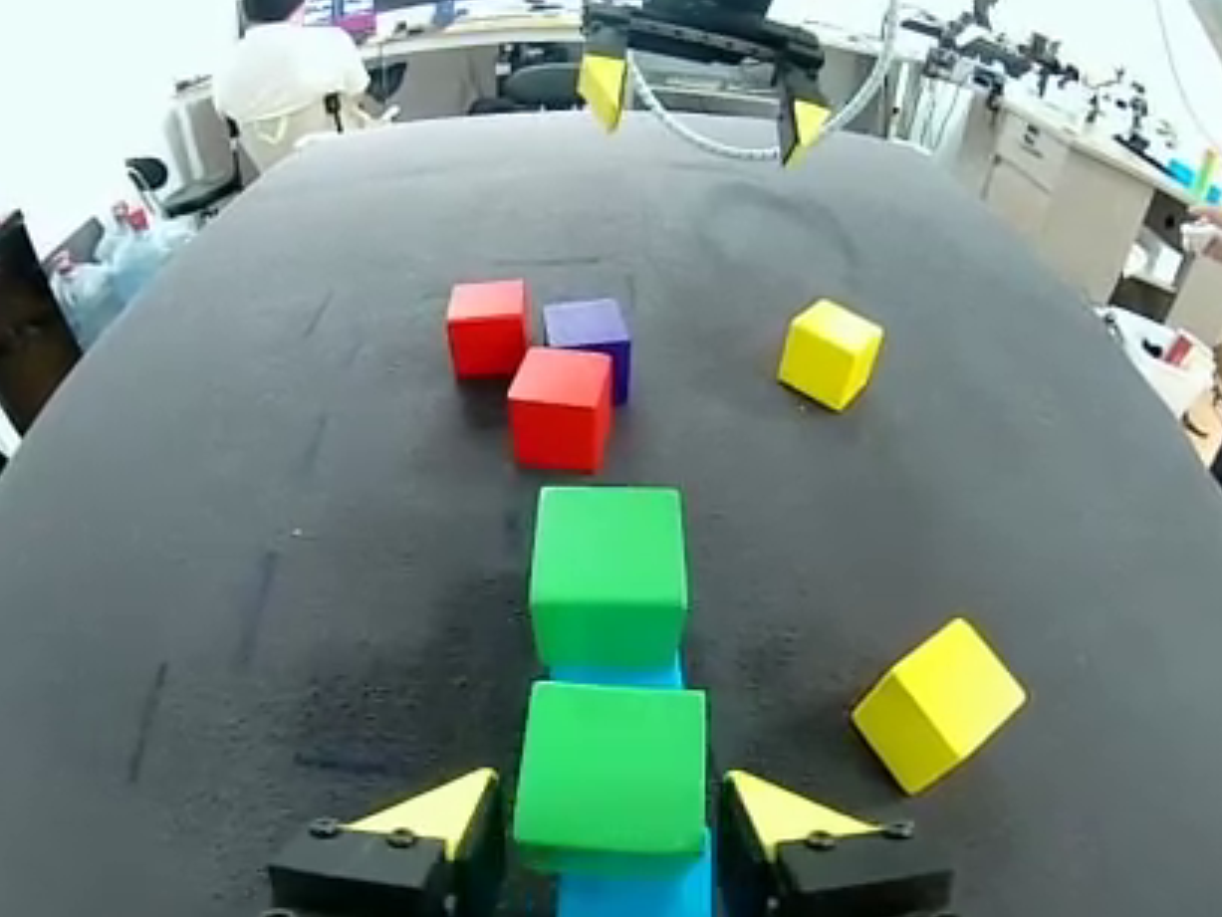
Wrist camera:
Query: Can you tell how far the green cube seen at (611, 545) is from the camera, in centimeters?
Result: 12.5
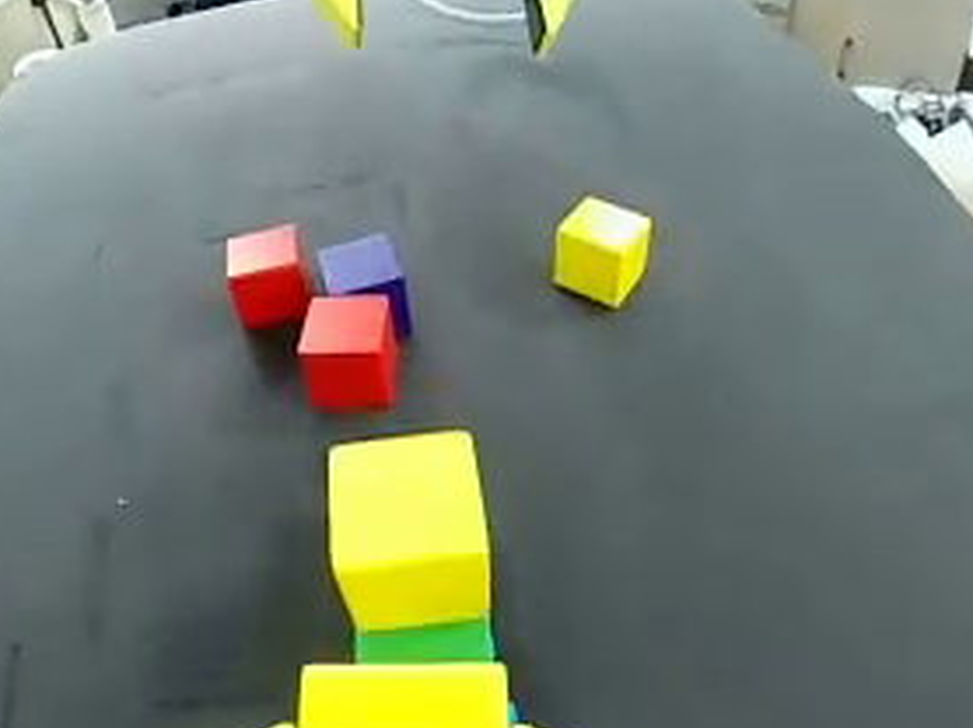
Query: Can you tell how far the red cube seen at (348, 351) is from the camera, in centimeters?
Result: 25.5
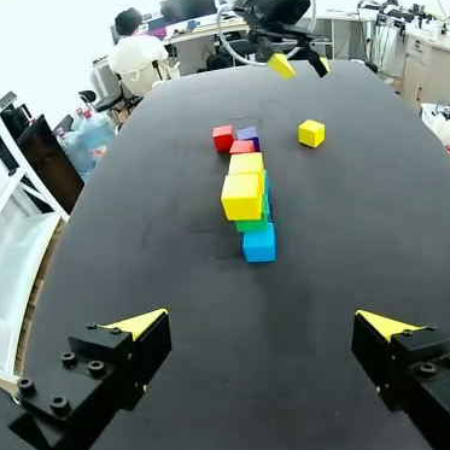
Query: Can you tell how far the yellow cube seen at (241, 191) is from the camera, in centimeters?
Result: 21.1
